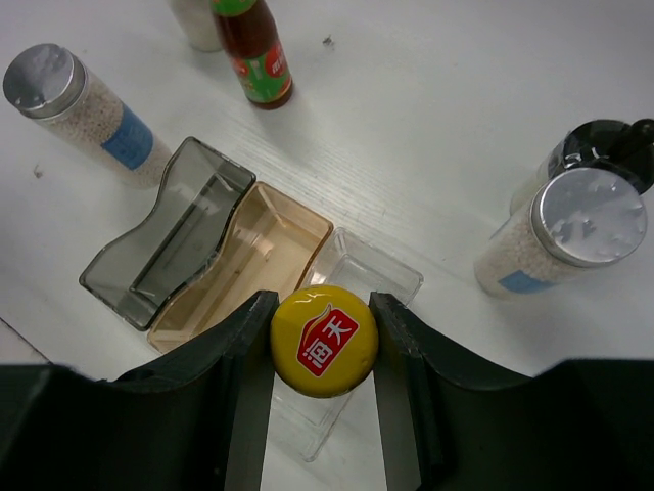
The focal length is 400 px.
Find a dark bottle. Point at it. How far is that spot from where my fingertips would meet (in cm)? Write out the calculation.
Where the fingertips would meet: pixel (323, 300), depth ≈ 14.9 cm
Dark bottle: pixel (246, 26), depth ≈ 32.5 cm
Forward = object depth − fingertip depth = 32.5 − 14.9 = 17.6 cm
Right of the fingertips ≈ -6.2 cm
Down from the fingertips ≈ -19.8 cm
Distance = √(forward² + right² + down²) = √(17.6² + (-6.2)² + (-19.8)²) = 27.2 cm
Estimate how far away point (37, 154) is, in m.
0.451
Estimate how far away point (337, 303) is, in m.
0.117
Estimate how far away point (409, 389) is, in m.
0.075
